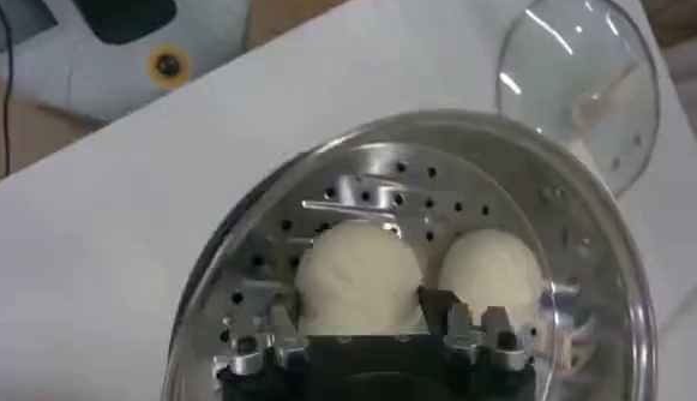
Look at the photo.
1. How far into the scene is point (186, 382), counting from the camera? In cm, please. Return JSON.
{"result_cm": 21.0}
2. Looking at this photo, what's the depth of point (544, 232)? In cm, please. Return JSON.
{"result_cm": 30.2}
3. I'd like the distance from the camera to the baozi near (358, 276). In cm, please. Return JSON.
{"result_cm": 18.6}
